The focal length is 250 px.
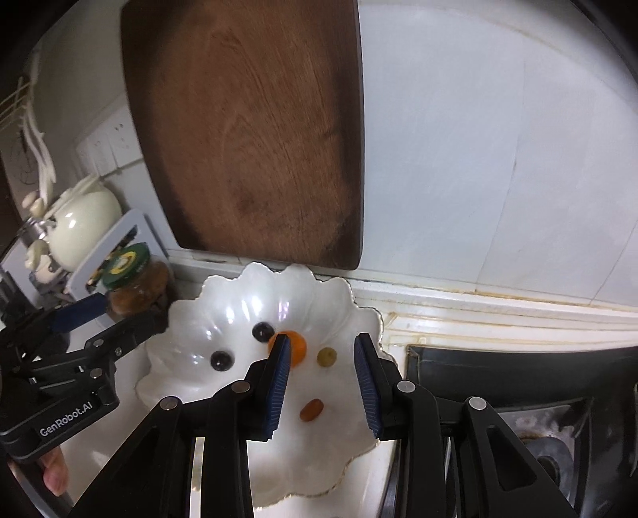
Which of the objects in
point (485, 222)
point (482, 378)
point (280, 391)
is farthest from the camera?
point (482, 378)

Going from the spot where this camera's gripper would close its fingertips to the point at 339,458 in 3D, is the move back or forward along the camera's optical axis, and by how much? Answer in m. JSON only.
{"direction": "forward", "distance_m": 0.039}

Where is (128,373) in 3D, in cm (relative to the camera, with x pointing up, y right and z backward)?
(-15.9, -30.9, -27.5)

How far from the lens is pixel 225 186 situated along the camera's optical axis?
22.9 centimetres

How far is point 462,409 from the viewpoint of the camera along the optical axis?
0.215 feet

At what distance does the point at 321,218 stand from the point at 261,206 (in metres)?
0.063

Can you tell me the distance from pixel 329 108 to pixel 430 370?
0.940 ft

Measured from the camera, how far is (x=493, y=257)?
236mm

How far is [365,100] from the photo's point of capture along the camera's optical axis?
16.5 centimetres

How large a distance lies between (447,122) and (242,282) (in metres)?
0.299

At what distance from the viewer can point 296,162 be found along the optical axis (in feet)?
0.632

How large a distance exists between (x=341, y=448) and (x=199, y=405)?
0.565 feet

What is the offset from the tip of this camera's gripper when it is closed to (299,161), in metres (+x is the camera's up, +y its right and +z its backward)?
(0.131, -0.021, -0.062)

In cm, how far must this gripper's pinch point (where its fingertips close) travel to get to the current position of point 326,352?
16.1

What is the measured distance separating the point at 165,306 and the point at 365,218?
0.268m

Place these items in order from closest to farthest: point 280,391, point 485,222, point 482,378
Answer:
point 280,391, point 485,222, point 482,378

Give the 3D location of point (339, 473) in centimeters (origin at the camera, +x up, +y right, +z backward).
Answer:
(-15.7, 1.4, -14.6)

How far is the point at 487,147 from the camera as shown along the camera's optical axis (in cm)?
15.9

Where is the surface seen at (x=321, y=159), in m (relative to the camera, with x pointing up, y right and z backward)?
(0.093, -0.001, -0.185)

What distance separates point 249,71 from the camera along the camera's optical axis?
140 millimetres

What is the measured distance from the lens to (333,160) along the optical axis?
7.18 inches

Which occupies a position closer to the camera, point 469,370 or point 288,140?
point 288,140

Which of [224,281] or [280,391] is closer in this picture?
[280,391]

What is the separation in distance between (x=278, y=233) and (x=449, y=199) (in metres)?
0.178

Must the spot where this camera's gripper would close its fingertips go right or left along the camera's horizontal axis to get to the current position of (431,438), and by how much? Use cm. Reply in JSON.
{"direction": "right", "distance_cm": 3.0}

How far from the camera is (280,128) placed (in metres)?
0.174

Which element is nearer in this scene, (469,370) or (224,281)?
(469,370)
